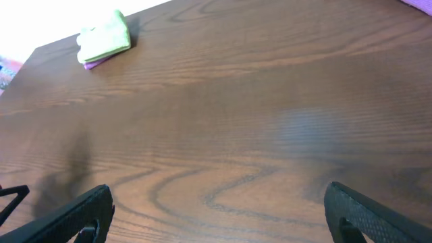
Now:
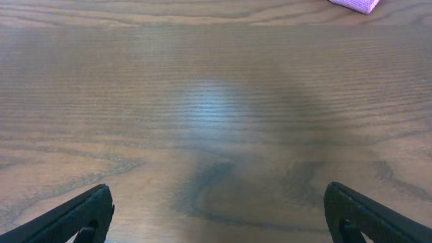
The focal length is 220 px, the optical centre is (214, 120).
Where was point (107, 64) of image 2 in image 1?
[241, 102]
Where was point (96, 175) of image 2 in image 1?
[250, 176]
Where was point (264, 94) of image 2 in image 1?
[366, 114]
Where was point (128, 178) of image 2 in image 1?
[271, 178]
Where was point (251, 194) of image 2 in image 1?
[363, 191]
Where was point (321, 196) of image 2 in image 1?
[430, 195]
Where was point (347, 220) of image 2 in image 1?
on the gripper
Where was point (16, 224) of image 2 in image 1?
[212, 202]
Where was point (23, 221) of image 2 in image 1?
[215, 201]
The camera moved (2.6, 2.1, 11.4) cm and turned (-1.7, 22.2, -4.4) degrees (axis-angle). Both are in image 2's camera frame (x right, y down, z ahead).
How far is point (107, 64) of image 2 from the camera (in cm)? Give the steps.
Match in image 1: (241, 102)
Lens distortion: small
With the camera's turn undone = (241, 102) rotated by (1.7, -22.2, 4.4) degrees = (156, 94)
Disparity in x = 156 - 107 = 49 px
Pixels from centre = 156 - 214 = -58 px
Depth = (focal length * move right - pixels from centre * move ahead) / disparity = (220 * 2.6 - (-58) * 11.4) / 49 = (572 - (-661.2)) / 49 = 1233.2 / 49 = 25.2 cm
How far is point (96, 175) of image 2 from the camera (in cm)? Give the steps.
Match in image 1: (250, 176)
Lens distortion: small
With the camera's turn undone = (250, 176) rotated by (1.7, -22.2, 4.4) degrees = (159, 169)
Disparity in x = 159 - 96 = 63 px
Pixels from centre = 159 - 214 = -55 px
Depth = (focal length * move right - pixels from centre * move ahead) / disparity = (220 * 2.6 - (-55) * 11.4) / 63 = (572 - (-627)) / 63 = 1199 / 63 = 19.0 cm
